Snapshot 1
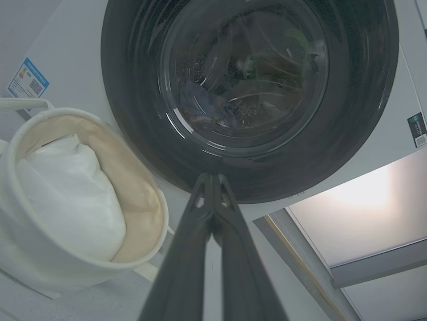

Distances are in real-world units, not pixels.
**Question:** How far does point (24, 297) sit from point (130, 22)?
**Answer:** It's about 47.9 cm.

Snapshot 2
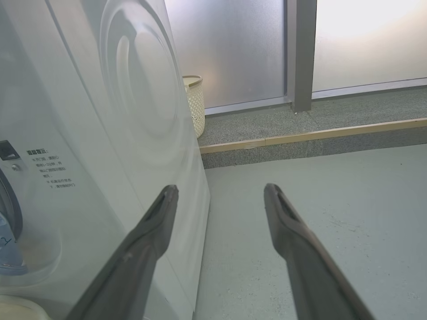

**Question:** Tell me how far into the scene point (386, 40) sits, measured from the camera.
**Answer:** Roughly 87.4 cm from the viewpoint.

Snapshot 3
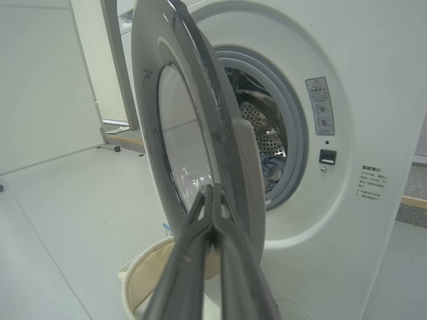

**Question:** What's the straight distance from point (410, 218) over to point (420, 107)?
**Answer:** Straight line: 74.1 cm.

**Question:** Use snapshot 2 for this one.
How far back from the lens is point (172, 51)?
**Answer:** 48.2 cm, roughly.

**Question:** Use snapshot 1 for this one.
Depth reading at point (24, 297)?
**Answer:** The depth is 35.7 cm.

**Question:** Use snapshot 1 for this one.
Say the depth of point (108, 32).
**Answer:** 32.8 cm or so.

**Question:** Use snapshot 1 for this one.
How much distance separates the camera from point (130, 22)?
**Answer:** Point (130, 22) sits about 32.1 cm away.

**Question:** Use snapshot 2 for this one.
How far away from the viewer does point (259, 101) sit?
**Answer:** Roughly 104.2 cm from the viewpoint.

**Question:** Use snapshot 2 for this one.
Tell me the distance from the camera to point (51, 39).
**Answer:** Somewhere near 18.0 cm.

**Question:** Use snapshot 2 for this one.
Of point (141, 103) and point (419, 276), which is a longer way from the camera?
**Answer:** Point (419, 276) is the farther one.

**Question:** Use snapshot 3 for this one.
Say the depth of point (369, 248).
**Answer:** Depth: 30.4 cm.

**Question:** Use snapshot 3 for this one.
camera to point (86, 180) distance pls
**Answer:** It's about 129.6 cm away.

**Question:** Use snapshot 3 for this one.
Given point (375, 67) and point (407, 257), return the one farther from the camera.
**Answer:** Point (407, 257), by depth.

